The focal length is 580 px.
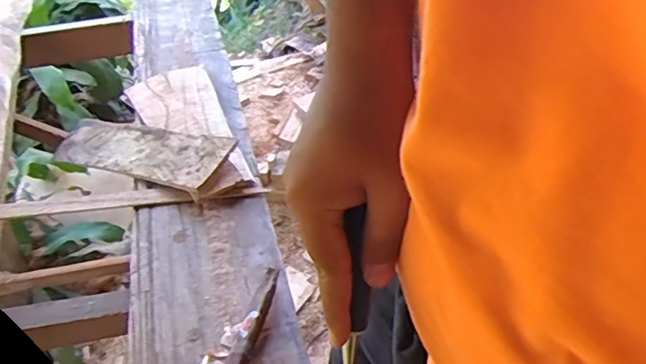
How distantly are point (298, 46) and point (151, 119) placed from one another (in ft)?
6.091

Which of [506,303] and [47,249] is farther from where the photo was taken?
[47,249]

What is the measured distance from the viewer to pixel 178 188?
2.251 ft

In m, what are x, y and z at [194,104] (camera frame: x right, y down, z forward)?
(-0.187, -0.112, 0.840)

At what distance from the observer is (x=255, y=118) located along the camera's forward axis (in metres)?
2.050

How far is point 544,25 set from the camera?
7.25 inches

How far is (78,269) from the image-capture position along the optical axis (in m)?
1.579

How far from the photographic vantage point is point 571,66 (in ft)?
0.607

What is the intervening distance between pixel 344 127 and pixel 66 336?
0.478 metres

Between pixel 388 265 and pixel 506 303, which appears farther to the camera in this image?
pixel 388 265

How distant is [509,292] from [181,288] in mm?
420

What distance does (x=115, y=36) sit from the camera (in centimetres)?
124.9

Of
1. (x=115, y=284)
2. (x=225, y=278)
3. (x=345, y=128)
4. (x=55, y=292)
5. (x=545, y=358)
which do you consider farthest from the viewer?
(x=115, y=284)

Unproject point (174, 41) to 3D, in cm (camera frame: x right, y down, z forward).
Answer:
(-26.3, -24.9, 103.1)

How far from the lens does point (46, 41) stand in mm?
1212

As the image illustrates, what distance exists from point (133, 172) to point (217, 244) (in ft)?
0.585

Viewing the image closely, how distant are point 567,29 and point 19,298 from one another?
1.631 meters

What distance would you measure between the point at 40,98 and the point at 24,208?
4.872 feet

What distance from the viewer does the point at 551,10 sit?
18.1 centimetres

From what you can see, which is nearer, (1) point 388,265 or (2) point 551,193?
(2) point 551,193

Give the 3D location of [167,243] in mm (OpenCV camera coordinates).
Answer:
(-170, 67, 630)

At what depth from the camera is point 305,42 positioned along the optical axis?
2580mm

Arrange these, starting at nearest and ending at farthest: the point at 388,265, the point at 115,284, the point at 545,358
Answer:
the point at 545,358 → the point at 388,265 → the point at 115,284
